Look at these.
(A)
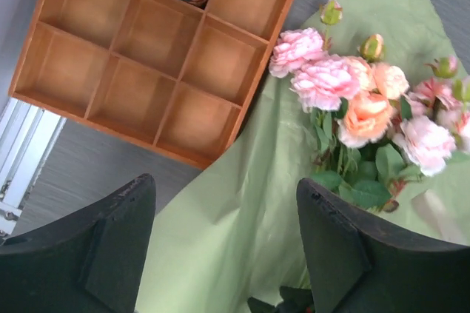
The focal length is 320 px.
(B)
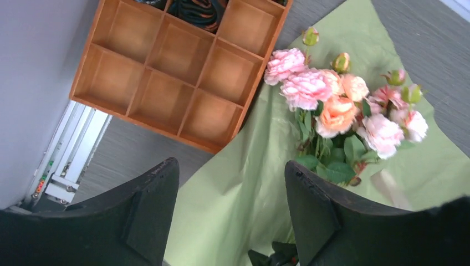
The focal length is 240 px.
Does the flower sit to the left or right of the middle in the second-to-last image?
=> right
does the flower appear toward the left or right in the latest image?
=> right
